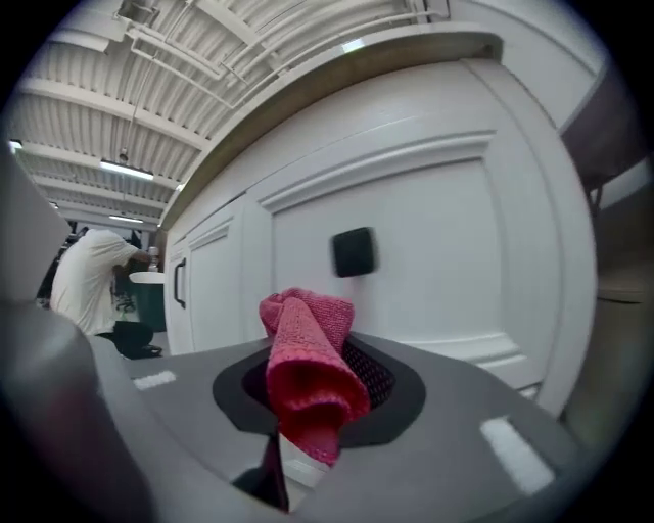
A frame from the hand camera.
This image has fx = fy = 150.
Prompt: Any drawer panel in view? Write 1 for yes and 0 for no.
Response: 1

